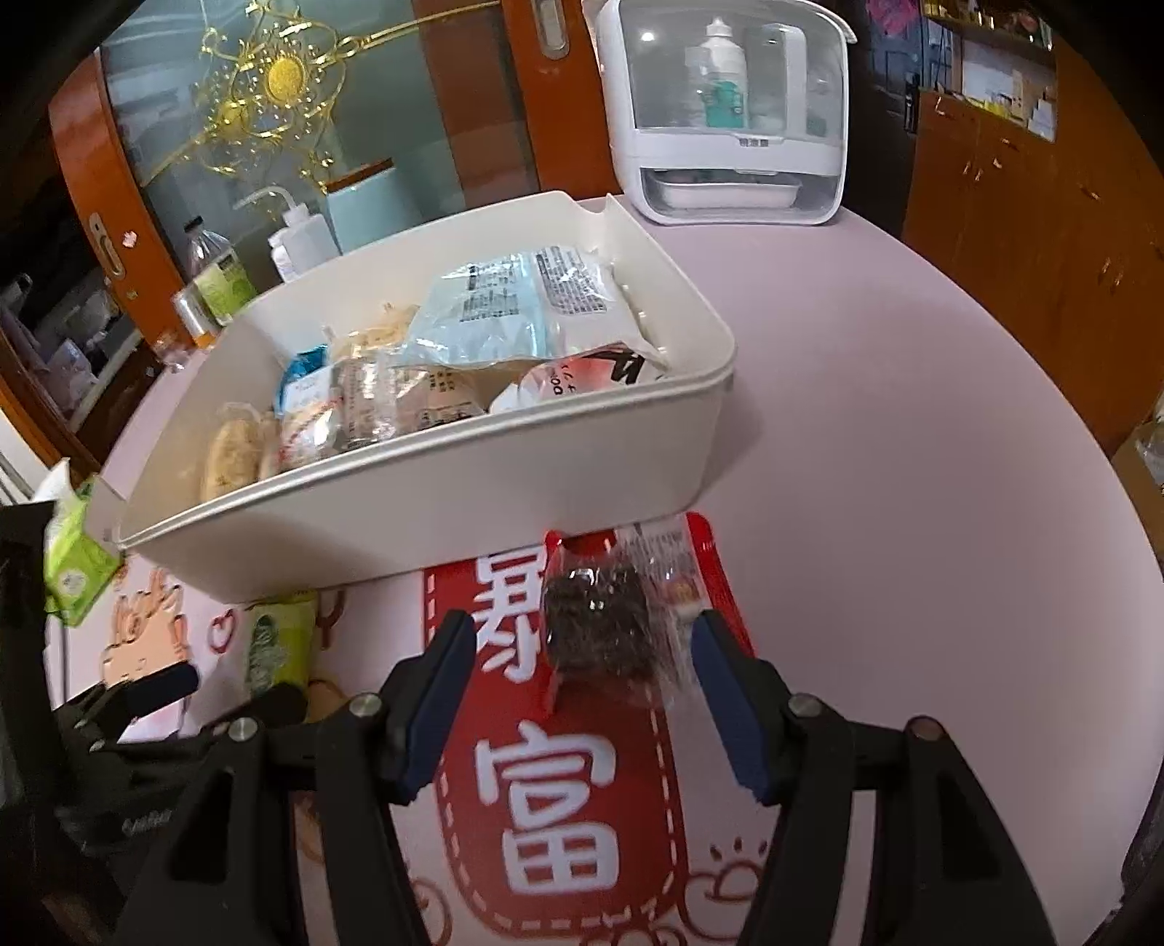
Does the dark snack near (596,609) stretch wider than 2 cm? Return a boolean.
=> true
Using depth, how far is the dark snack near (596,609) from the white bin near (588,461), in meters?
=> They're about 0.055 m apart.
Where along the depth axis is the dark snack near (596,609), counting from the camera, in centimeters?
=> Roughly 16.4 cm from the viewpoint.
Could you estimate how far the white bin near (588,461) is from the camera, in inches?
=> Roughly 6.1 in.
